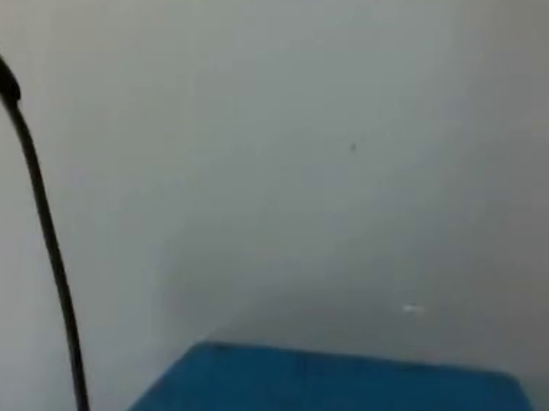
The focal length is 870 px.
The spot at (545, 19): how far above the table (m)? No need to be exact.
Approx. 0.00 metres.
